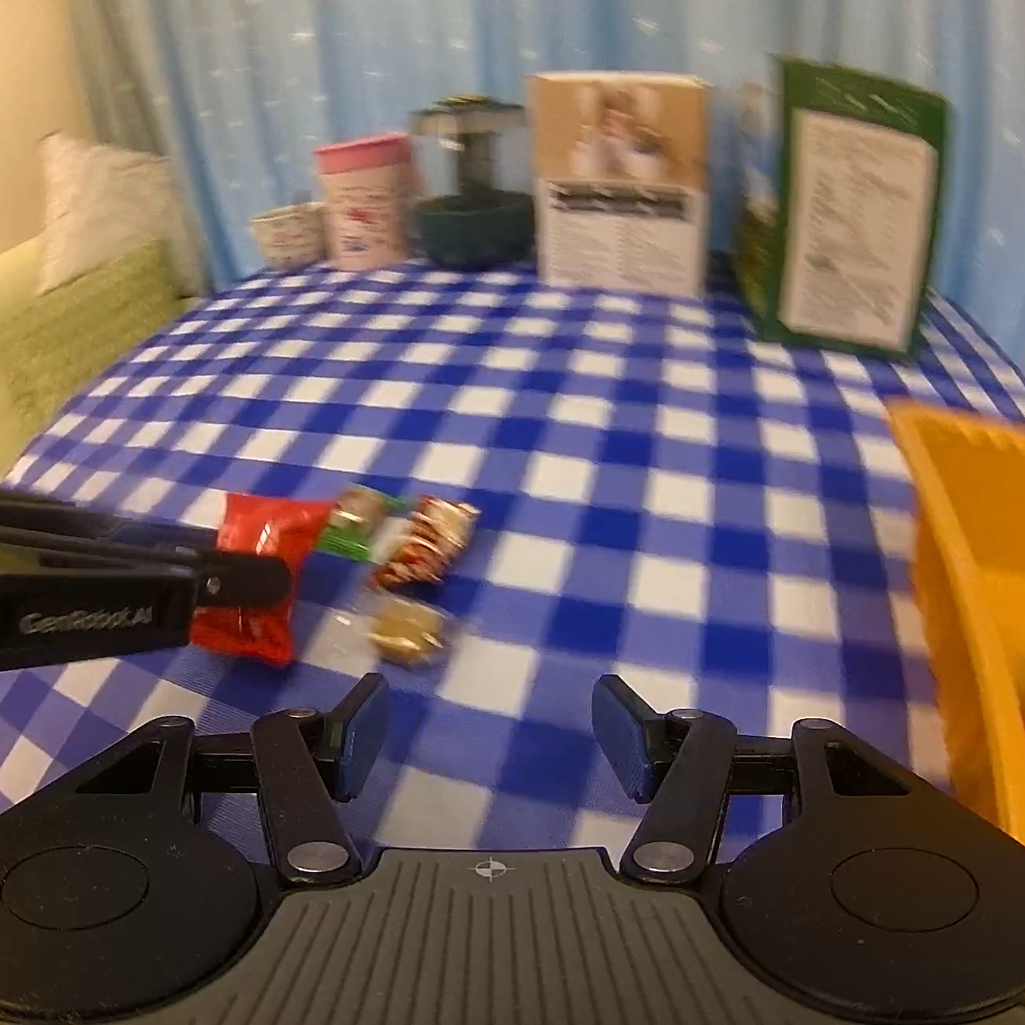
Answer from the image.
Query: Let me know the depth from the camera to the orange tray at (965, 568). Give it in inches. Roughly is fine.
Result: 5 inches
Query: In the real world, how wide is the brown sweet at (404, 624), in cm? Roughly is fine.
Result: 3 centimetres
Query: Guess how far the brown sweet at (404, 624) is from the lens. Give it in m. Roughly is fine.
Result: 0.21 metres
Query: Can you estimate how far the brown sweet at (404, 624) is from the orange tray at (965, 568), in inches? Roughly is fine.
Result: 7 inches
